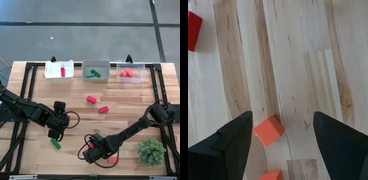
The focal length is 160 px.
**Question:** which one closer to camera, point (219, 56) or the coral cube at (269, 130)?
A: point (219, 56)
B: the coral cube at (269, 130)
**Answer:** B

**Question:** What's the z-distance of point (288, 84) from the camera?
A: 59 mm
B: 238 mm
C: 118 mm
**Answer:** B

**Question:** What's the range from the camera to point (359, 66)?
A: 218 mm
B: 133 mm
C: 81 mm
**Answer:** A

**Question:** Find the distance between point (300, 53) and the camera.
A: 510 mm
B: 234 mm
**Answer:** B

**Question:** Camera-to-point (245, 77) range?
A: 253 mm
B: 156 mm
**Answer:** A

